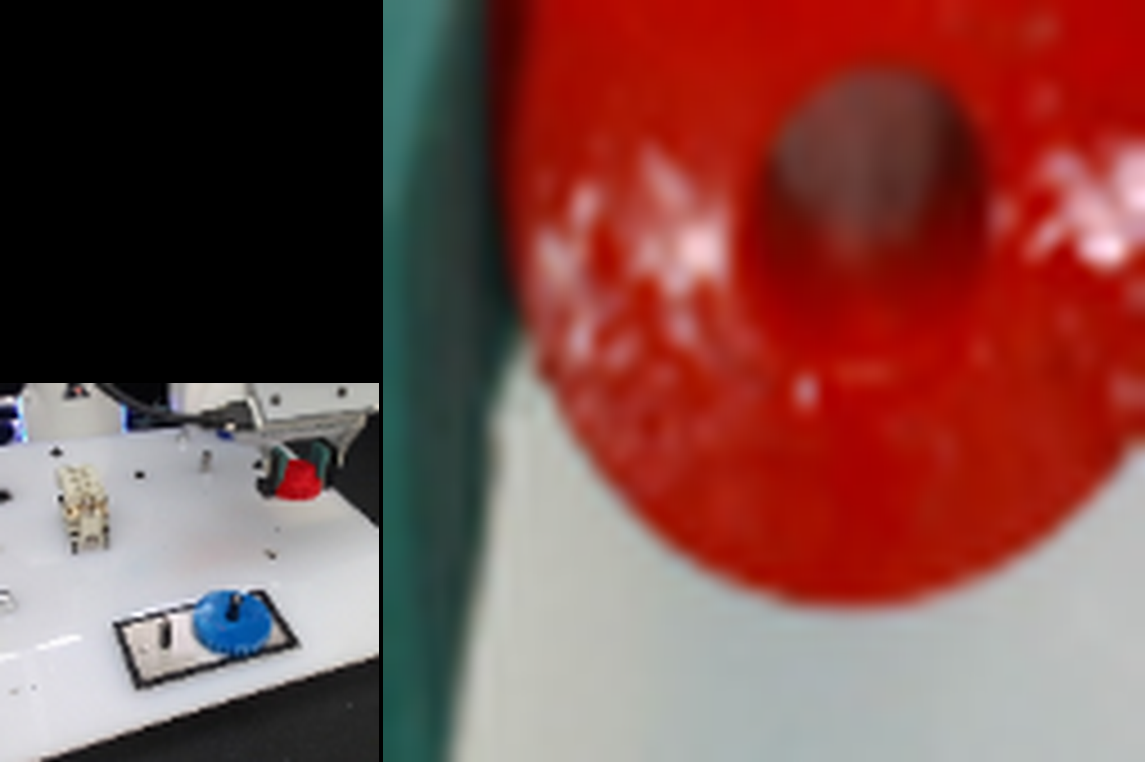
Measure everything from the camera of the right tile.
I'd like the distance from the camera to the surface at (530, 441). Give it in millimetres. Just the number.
338
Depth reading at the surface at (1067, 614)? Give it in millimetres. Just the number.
378
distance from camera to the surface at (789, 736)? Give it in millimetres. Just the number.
385
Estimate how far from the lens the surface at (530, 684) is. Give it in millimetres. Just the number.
365
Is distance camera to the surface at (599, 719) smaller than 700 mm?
Yep
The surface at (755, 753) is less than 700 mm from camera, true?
Yep
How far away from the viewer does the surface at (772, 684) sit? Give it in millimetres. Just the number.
376
